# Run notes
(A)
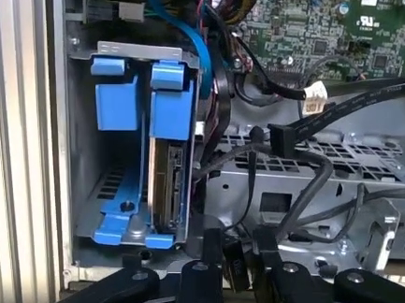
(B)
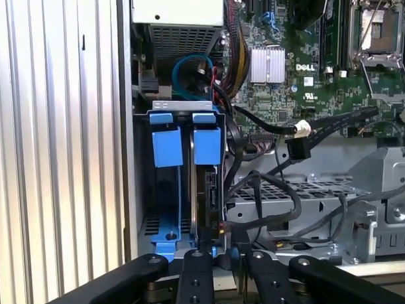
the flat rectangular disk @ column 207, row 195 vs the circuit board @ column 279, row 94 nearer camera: The flat rectangular disk
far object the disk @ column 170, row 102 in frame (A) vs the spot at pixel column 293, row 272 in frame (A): The disk @ column 170, row 102 in frame (A)
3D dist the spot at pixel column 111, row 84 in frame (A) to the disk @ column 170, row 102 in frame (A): 0.035 meters
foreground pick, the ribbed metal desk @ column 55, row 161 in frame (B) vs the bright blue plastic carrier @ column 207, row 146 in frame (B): The bright blue plastic carrier
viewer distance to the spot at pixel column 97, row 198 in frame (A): 0.271 meters
